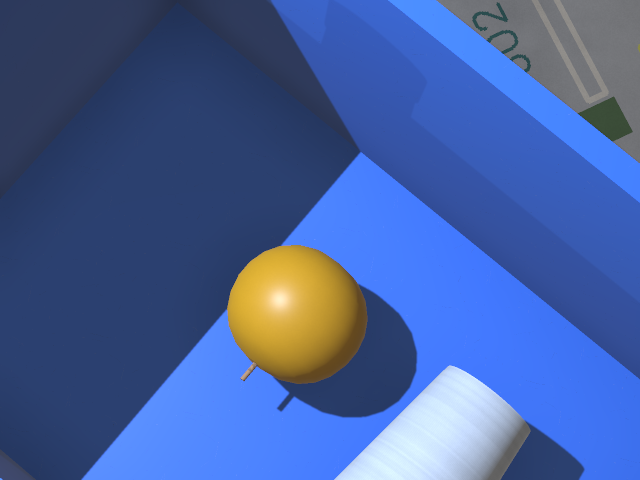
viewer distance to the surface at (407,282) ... 83.5 cm
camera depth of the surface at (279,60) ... 81.2 cm
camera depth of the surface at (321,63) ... 76.6 cm
